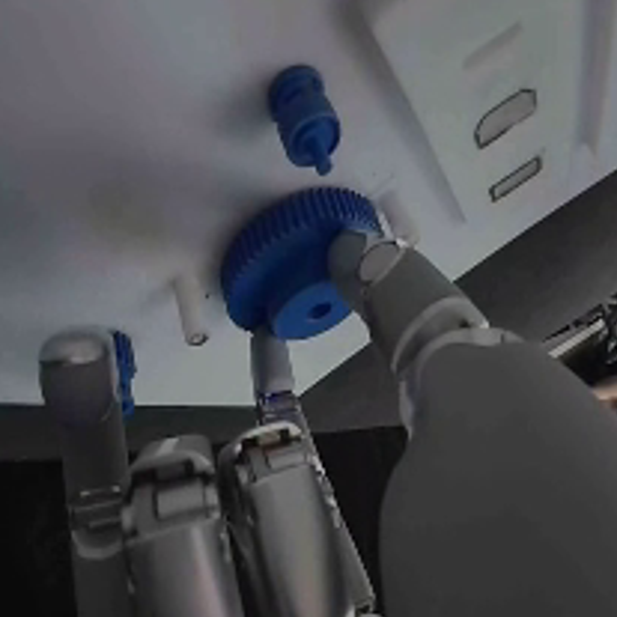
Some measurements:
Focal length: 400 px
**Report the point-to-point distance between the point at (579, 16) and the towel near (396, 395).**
The camera can't see the towel from here.

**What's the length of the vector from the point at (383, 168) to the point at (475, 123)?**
A string stretched from the point at (383, 168) to the point at (475, 123) would measure 0.032 m.

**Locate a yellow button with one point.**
I can't spot any yellow button.

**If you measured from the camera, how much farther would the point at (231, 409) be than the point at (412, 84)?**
Measured from the camera, the point at (231, 409) sits behind the point at (412, 84) by 0.167 m.

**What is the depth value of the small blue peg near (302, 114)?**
As far as I can tell, the small blue peg near (302, 114) is 0.088 m from the camera.

